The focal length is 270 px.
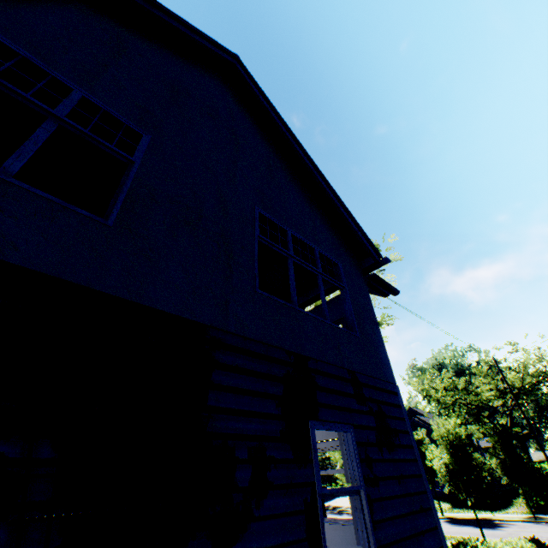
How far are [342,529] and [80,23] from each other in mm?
11561

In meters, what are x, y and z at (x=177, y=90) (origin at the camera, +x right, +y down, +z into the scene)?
(-1.97, -3.76, 5.61)

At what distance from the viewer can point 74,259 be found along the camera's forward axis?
2.67m

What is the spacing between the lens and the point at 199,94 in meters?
6.21

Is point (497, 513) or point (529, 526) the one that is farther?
point (497, 513)

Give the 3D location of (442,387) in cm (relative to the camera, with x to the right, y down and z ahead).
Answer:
(1897, 1279, 3089)

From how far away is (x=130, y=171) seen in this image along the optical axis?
3.71 m

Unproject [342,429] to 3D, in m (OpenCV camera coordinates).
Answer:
(1.03, 2.34, 4.13)

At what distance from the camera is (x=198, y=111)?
19.0 feet

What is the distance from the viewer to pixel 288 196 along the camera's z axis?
271 inches

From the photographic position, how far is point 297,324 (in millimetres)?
4617

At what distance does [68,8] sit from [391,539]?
938cm

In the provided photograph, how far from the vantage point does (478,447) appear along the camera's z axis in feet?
147

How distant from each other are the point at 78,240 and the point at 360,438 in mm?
4715

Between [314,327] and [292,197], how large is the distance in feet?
11.9

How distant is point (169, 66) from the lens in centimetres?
585

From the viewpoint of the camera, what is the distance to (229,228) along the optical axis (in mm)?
4609

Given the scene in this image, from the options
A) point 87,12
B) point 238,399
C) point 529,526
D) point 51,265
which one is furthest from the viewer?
point 529,526

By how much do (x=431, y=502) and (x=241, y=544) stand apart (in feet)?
13.6

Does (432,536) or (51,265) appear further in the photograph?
(432,536)

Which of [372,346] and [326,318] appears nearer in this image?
[326,318]

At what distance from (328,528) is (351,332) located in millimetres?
5294

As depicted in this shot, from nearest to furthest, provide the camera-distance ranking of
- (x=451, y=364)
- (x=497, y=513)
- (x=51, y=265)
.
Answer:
(x=51, y=265) < (x=497, y=513) < (x=451, y=364)
